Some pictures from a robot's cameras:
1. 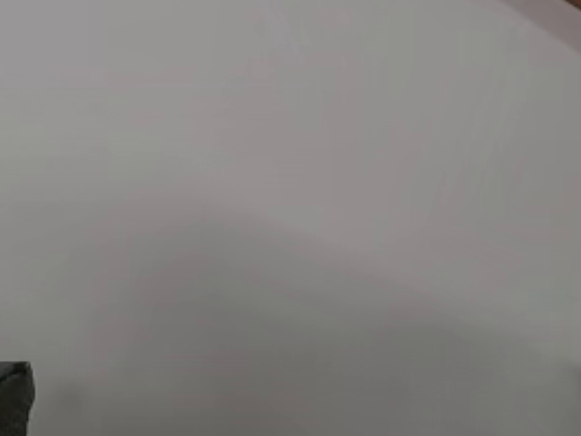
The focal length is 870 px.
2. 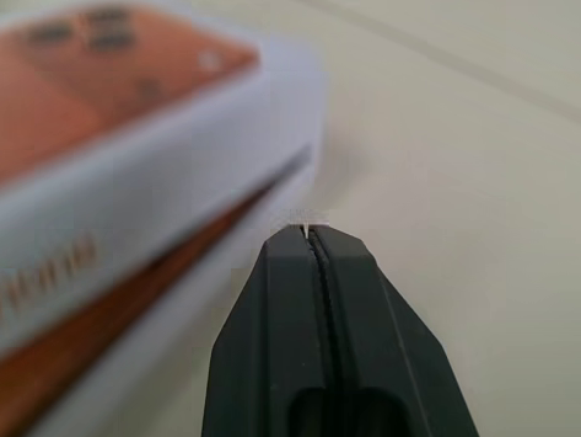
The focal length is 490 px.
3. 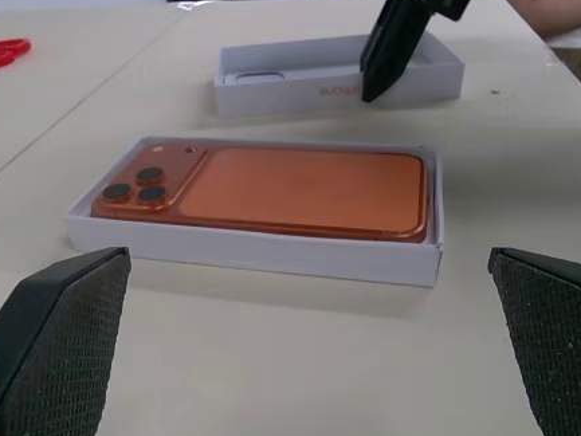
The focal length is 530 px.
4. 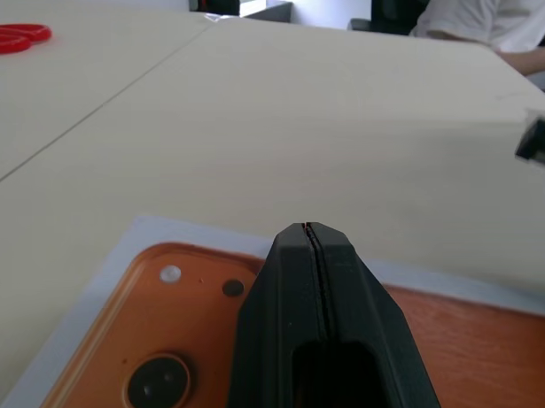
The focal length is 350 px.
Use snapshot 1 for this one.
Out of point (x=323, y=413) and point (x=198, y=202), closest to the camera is point (x=323, y=413).
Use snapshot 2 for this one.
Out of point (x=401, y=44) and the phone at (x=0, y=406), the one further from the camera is point (x=401, y=44).
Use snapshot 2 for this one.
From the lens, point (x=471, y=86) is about 207 mm away.
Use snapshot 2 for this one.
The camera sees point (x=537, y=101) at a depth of 207 mm.
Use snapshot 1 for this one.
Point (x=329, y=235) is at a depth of 131 mm.
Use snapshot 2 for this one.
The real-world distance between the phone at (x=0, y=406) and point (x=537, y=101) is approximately 215 mm.
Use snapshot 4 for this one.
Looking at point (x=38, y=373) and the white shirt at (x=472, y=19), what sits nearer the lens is point (x=38, y=373).
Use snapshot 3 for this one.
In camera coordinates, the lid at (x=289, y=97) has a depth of 384 mm.
